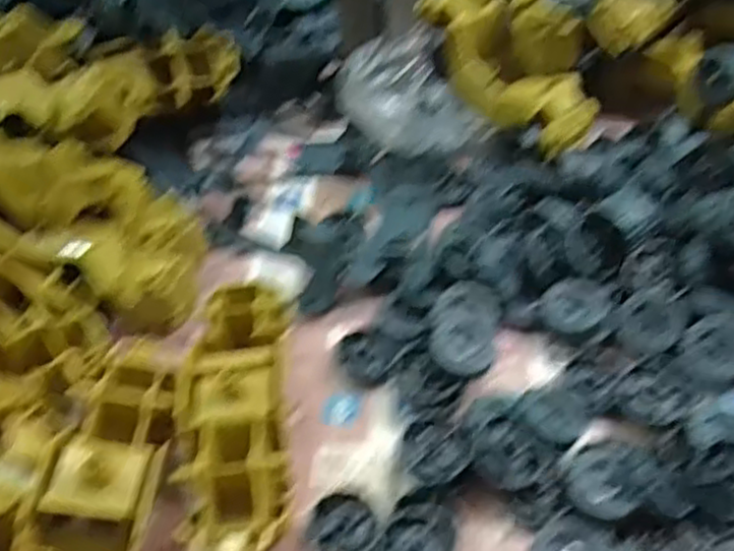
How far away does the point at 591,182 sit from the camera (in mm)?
535

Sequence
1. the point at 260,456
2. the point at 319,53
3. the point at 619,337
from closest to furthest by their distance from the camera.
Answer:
the point at 260,456
the point at 619,337
the point at 319,53

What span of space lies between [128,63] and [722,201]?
440 millimetres

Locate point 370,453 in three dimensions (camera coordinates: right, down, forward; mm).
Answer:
(2, 102, 430)

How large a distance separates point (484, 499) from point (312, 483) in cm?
9.6

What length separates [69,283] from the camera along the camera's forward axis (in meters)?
0.496

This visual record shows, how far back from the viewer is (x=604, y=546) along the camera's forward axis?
0.377m

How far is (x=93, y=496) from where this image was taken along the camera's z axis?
38.1 centimetres

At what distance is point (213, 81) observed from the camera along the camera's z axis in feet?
1.953

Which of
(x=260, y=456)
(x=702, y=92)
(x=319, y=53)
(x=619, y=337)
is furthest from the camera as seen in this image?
(x=319, y=53)

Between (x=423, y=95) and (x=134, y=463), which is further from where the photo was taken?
(x=423, y=95)

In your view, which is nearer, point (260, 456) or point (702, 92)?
point (260, 456)

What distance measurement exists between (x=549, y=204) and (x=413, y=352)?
152 millimetres

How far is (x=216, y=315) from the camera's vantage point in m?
0.472

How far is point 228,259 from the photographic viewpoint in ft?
1.809

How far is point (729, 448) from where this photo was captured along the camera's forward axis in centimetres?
38.7

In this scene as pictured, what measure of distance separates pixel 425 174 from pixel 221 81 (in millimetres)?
183

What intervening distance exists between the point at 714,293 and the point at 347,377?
9.22 inches

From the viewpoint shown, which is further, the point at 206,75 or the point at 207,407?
the point at 206,75

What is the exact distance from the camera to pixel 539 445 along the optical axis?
15.95 inches

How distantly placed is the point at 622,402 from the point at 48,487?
312mm

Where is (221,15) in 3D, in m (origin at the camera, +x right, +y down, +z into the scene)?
(-0.130, -0.231, 0.669)

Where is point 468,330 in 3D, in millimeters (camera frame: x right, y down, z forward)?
(59, 32, 439)
